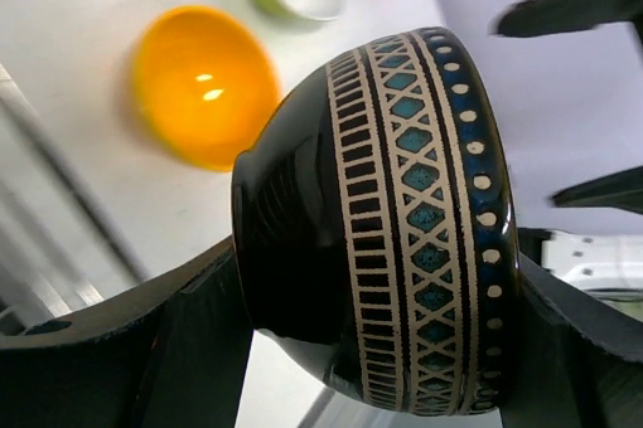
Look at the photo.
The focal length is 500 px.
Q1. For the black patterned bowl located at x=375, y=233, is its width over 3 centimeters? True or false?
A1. true

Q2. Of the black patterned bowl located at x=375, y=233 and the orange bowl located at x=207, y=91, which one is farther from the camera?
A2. the orange bowl

